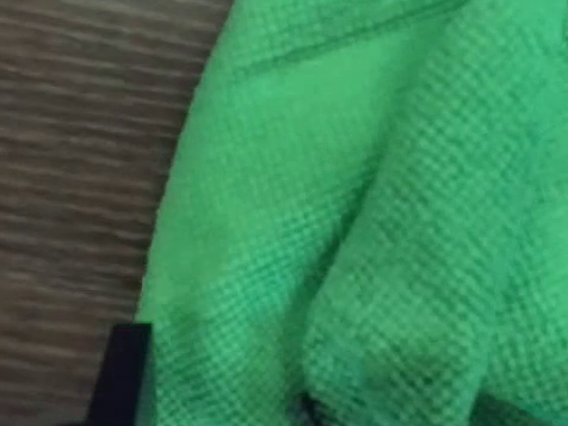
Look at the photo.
Of point [449, 129] and point [24, 388], the more remote from the camera is point [24, 388].
Out of point [388, 420] and point [39, 355], closest to the camera is point [388, 420].
Point [109, 0] is at a depth of seventeen centimetres.
Measured from the camera, point [345, 400] is fifteen centimetres away.
The segment joining point [449, 129] and point [345, 400] has a length of five centimetres.
The image puts point [74, 313] at a depth of seventeen centimetres.
